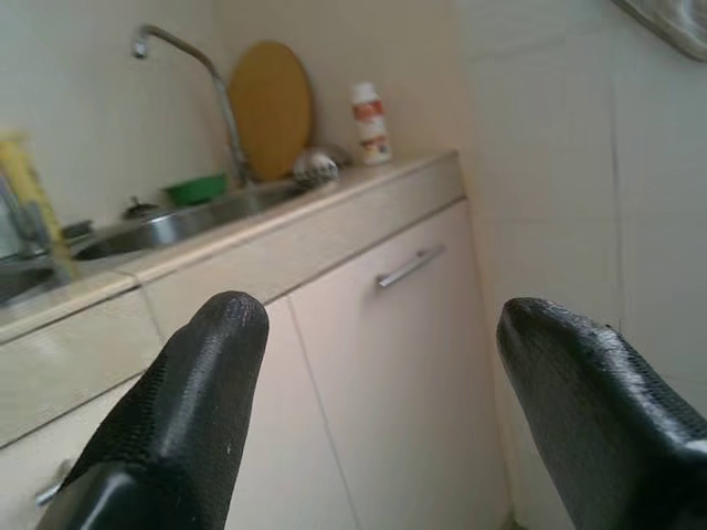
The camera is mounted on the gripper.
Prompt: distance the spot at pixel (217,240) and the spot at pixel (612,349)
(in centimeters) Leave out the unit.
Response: 43.2

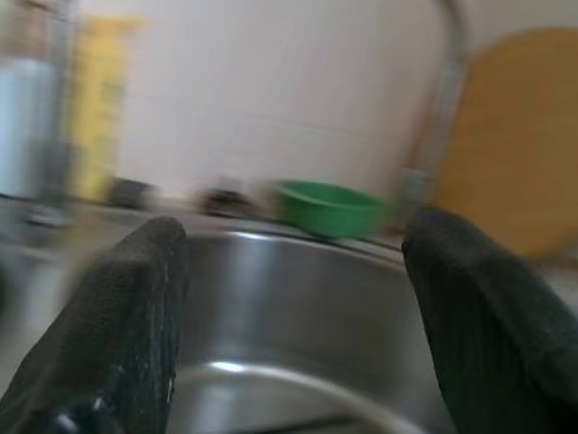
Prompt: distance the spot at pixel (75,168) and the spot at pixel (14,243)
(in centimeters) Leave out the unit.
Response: 13.1

